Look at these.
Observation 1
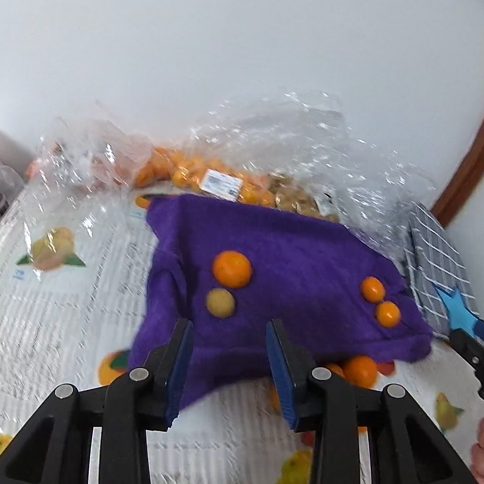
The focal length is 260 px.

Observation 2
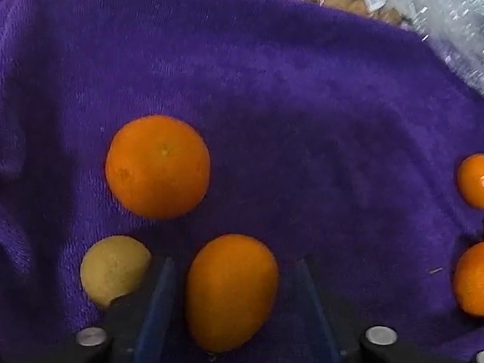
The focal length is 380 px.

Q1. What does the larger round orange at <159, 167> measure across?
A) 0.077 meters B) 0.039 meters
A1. B

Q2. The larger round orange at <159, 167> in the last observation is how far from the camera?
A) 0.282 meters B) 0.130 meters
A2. B

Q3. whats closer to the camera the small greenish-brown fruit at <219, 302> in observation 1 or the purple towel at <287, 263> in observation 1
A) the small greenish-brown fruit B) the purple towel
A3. A

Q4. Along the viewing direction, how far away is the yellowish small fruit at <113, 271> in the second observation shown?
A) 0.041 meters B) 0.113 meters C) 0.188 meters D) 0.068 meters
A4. B

